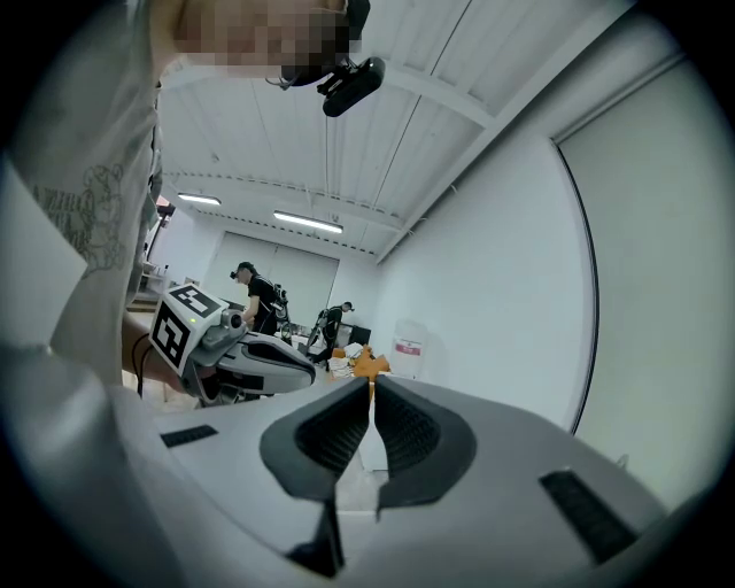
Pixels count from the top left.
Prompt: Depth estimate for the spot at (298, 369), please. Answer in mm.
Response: Its depth is about 183 millimetres.

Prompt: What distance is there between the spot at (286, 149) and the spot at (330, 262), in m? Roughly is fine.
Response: It comes to 2.89 metres.

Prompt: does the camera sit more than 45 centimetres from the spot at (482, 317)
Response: yes

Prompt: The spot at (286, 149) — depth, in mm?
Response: The spot at (286, 149) sits about 1612 millimetres away.

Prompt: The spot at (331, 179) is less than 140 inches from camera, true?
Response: yes

